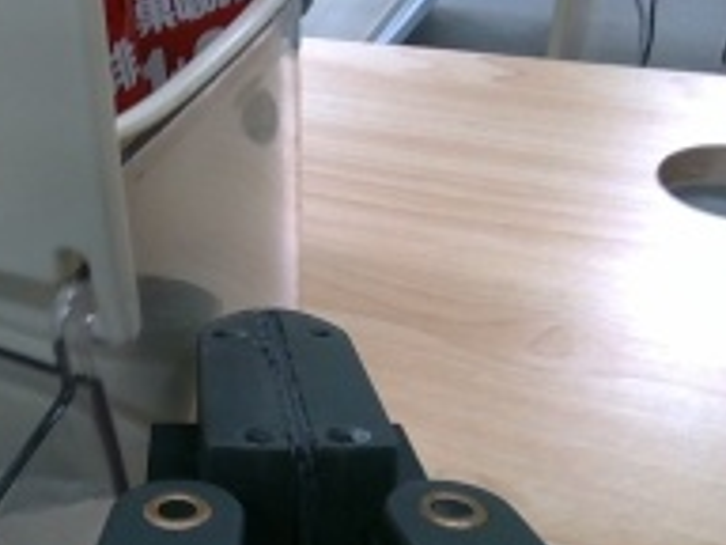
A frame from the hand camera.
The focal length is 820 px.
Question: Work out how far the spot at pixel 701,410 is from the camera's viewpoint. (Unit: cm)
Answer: 23.5 cm

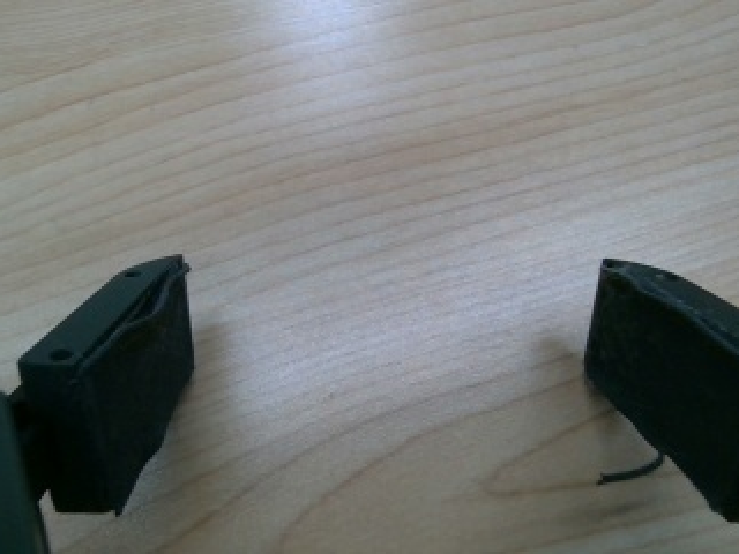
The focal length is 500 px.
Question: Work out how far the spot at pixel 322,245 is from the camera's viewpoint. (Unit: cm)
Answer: 11.7 cm

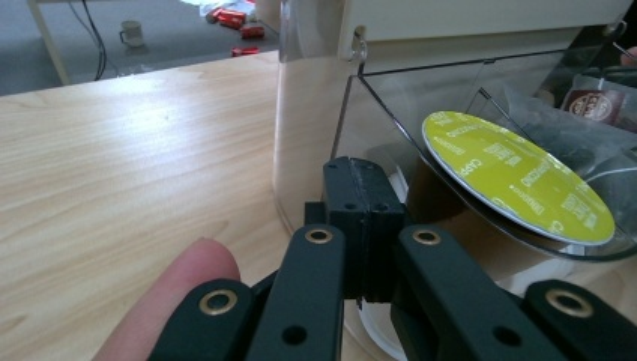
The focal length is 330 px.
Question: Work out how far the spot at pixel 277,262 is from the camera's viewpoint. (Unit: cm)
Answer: 18.1 cm

